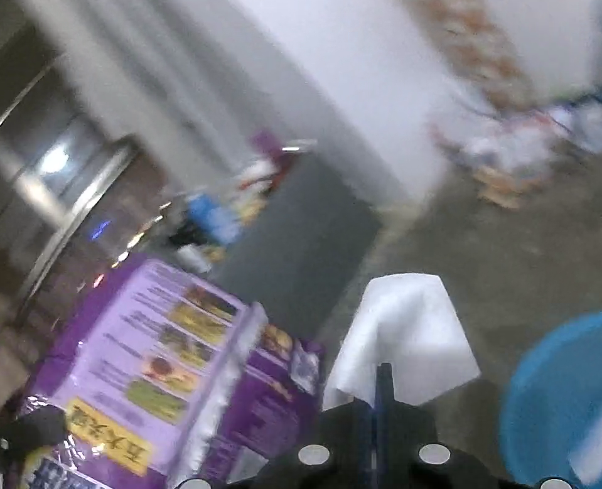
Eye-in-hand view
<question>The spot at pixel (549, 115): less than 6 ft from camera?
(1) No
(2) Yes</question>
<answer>2</answer>
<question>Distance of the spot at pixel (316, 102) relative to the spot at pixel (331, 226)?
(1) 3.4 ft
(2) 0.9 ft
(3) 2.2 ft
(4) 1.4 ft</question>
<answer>4</answer>
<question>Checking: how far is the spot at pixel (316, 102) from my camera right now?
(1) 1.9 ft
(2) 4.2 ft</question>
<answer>2</answer>
